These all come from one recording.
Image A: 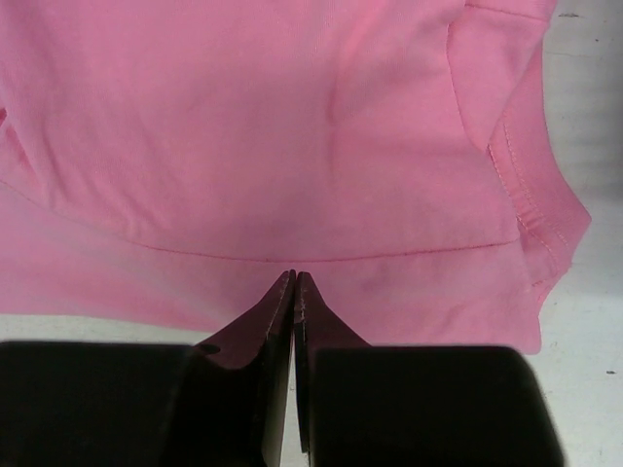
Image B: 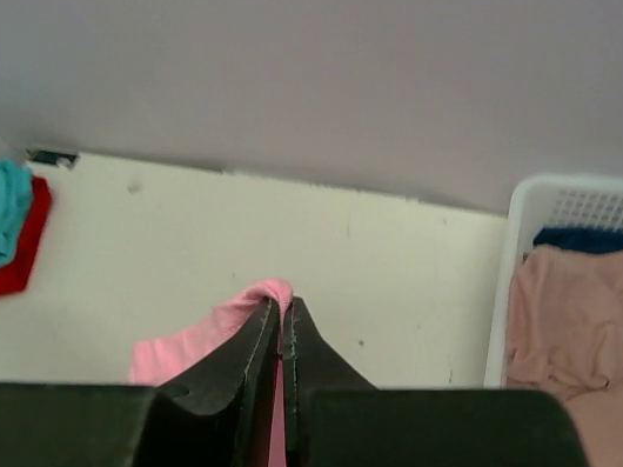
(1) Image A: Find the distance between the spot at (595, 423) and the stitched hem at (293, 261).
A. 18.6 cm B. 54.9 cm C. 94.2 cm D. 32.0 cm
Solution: A
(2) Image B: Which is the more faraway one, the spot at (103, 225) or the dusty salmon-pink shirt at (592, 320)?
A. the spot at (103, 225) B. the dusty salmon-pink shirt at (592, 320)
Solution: A
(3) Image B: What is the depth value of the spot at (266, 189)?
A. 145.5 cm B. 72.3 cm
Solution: B
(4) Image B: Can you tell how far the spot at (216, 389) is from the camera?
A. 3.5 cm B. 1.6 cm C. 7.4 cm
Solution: C
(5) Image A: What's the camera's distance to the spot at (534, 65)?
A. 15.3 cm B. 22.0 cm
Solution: A
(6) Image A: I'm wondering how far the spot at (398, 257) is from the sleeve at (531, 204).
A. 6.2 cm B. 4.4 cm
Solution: A
